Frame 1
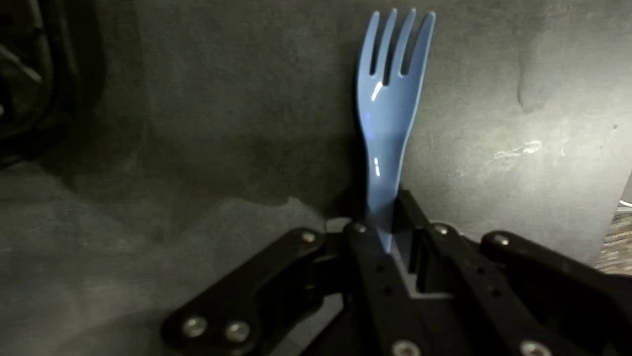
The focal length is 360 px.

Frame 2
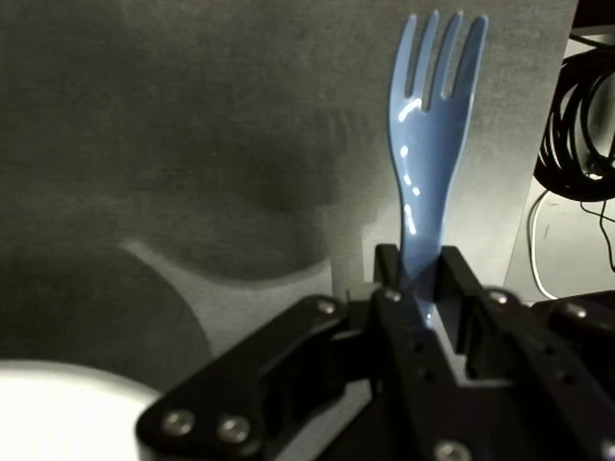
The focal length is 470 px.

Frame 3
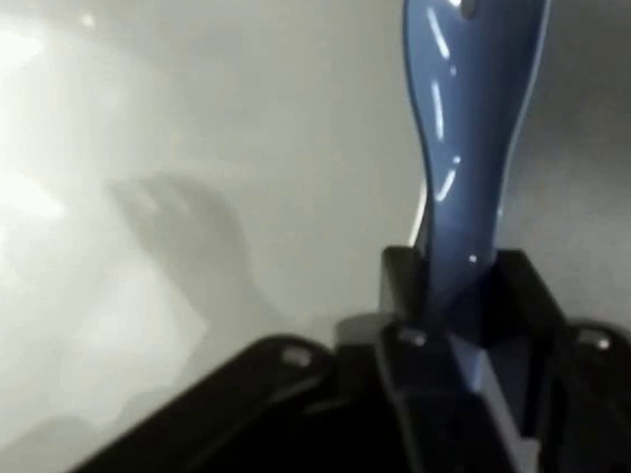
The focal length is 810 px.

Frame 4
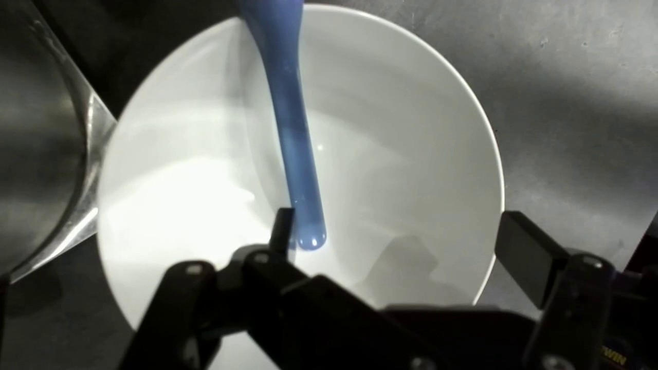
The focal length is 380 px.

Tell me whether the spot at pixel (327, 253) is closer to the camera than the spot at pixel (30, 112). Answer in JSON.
{"estimate": false}
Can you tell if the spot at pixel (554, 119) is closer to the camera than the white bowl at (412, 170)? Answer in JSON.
{"estimate": false}
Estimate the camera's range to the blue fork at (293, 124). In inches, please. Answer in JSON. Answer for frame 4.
{"estimate_in": 7.8}
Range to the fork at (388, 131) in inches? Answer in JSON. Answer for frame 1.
{"estimate_in": 6.0}
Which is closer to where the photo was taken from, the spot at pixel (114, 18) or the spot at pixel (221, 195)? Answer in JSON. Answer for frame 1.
{"estimate": "spot at pixel (114, 18)"}
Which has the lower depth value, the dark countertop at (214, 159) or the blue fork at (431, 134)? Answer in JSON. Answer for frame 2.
{"estimate": "blue fork"}
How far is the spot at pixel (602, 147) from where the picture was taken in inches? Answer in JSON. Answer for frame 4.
{"estimate_in": 10.9}
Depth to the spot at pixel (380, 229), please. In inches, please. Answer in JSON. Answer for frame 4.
{"estimate_in": 9.5}
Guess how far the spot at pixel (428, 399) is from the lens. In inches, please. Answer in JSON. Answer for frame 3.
{"estimate_in": 4.1}
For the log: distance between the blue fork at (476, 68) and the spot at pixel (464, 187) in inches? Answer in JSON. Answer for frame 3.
{"estimate_in": 0.9}
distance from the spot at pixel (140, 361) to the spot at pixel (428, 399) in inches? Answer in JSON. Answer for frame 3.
{"estimate_in": 6.1}
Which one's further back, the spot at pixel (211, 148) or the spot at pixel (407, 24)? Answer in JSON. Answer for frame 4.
{"estimate": "spot at pixel (407, 24)"}
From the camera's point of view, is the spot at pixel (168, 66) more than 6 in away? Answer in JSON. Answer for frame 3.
{"estimate": true}
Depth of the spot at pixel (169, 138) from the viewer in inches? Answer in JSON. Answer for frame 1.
{"estimate_in": 6.0}
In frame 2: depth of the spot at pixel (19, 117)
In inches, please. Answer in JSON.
{"estimate_in": 6.6}
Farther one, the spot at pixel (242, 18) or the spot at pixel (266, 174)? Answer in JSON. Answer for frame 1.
{"estimate": "spot at pixel (266, 174)"}
